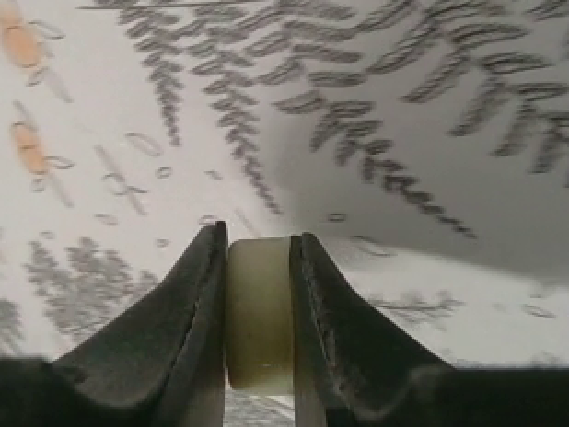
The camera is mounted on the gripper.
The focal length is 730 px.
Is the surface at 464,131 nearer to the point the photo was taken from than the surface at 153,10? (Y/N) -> Y.
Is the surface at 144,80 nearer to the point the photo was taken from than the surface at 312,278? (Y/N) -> N.
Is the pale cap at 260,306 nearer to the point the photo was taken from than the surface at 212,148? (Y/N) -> Y.
